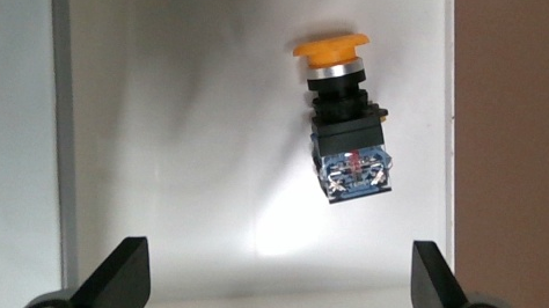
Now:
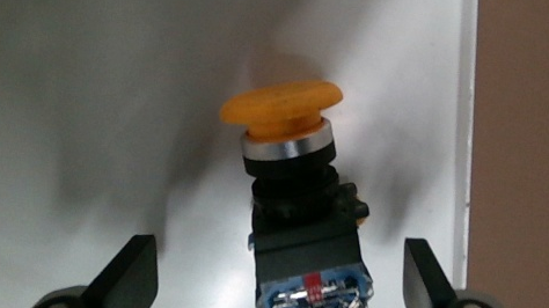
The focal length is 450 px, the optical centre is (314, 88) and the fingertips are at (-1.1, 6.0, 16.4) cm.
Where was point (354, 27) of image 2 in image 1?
[374, 1]
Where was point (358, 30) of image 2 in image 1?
[376, 3]
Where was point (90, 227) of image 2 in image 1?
[199, 120]
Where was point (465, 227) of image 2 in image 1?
[451, 134]
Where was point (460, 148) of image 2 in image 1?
[446, 80]
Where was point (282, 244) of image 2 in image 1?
[334, 132]
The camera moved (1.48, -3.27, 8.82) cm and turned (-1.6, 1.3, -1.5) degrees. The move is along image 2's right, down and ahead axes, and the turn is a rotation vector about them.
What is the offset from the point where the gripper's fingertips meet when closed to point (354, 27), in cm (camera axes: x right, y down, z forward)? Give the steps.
Same point in image 1: (374, 1)
Lens distortion: small
With the camera's turn undone = (374, 1) rotated by (1.6, -1.3, 1.5) degrees = (366, -10)
Disparity in y = -10 - 27 = -37 px
Pixels from centre = -10 - 88 = -98 px
Depth = (focal length * move down - pixels from centre * move ahead) / disparity = (450 * (-3.27) - (-98) * 8.82) / (-37) = (-1471.5 - (-864.36)) / (-37) = -607.14 / (-37) = 16.4 cm
Right of the camera = (x - centre x) * depth / focal length = (354 - 314) * 16.4 / 450 = 1.5 cm
Down from the camera = (y - centre y) * depth / focal length = (27 - 88) * 16.4 / 450 = -2.2 cm
Offset = (right, down, depth) - fingertips = (1.5, -2.2, 16.4) - (-1.1, 6.0, 16.4) = (2.6, -8.2, 0.0) cm
If I closed now, would that point be between the fingertips? no
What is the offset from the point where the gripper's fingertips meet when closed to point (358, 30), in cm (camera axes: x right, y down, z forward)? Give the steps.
Same point in image 1: (376, 3)
Lens distortion: small
With the camera's turn undone = (376, 3) rotated by (1.6, -1.3, 1.5) degrees = (368, -8)
Disparity in y = -8 - 30 = -38 px
Pixels from centre = -8 - 88 = -96 px
Depth = (focal length * move down - pixels from centre * move ahead) / disparity = (450 * (-3.27) - (-96) * 8.82) / (-38) = (-1471.5 - (-846.72)) / (-38) = -624.78 / (-38) = 16.4 cm
Right of the camera = (x - centre x) * depth / focal length = (358 - 314) * 16.4 / 450 = 1.6 cm
Down from the camera = (y - centre y) * depth / focal length = (30 - 88) * 16.4 / 450 = -2.1 cm
Offset = (right, down, depth) - fingertips = (1.6, -2.1, 16.4) - (-1.1, 6.0, 16.4) = (2.7, -8.1, 0.0) cm
If I closed now, would that point be between the fingertips? no
